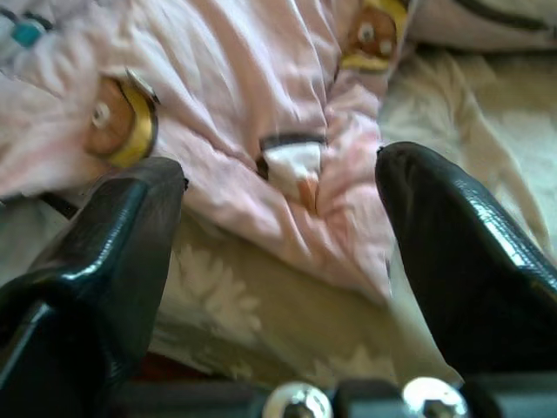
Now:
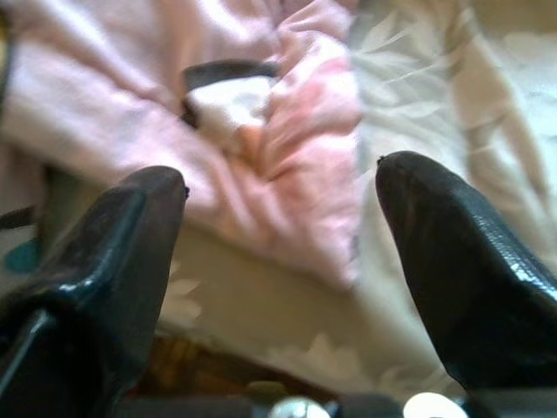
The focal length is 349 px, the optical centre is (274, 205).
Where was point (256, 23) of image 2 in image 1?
[310, 105]
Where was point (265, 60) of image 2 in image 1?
[317, 131]
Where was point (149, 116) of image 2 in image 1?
[235, 169]
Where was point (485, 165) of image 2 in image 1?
hidden
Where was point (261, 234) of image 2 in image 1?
[315, 259]
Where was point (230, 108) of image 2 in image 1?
[291, 164]
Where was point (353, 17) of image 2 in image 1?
[381, 101]
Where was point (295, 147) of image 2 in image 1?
[341, 193]
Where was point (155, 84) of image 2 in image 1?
[239, 148]
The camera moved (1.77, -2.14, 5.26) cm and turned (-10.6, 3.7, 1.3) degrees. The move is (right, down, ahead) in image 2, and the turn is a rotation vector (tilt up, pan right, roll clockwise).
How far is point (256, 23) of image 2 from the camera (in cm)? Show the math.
Match in image 1: (310, 105)
Lens distortion: small
Without the rotation = (310, 105) rotated by (10.6, -3.7, -1.3) degrees = (286, 30)
Disparity in x = 286 - 256 = 30 px
Pixels from centre = 286 - 274 = 12 px
Depth = (focal length × move right - pixels from centre × move ahead) / disparity = (349 × 1.77 - 12 × 5.26) / 30 = (617.73 - 63.12) / 30 = 554.61 / 30 = 18.5 cm
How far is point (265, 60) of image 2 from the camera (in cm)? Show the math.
Match in image 1: (317, 131)
Lens distortion: small
Without the rotation = (317, 131) rotated by (10.6, -3.7, -1.3) degrees = (294, 60)
Disparity in x = 294 - 265 = 29 px
Pixels from centre = 294 - 274 = 20 px
Depth = (focal length × move right - pixels from centre × move ahead) / disparity = (349 × 1.77 - 20 × 5.26) / 29 = (617.73 - 105.2) / 29 = 512.53 / 29 = 17.7 cm
